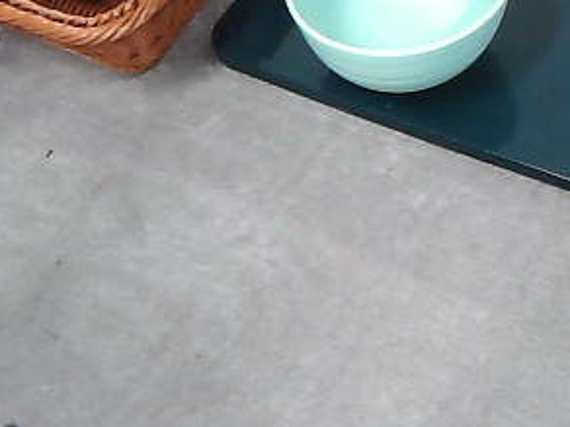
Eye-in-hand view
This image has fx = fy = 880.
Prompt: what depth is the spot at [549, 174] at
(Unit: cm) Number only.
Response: 43.5

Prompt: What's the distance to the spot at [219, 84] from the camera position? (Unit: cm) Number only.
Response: 52.1

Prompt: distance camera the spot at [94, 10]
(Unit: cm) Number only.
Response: 56.1

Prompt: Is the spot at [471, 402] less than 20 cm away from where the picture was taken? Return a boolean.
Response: False

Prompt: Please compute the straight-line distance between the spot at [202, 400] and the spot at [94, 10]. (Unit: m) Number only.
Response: 0.273

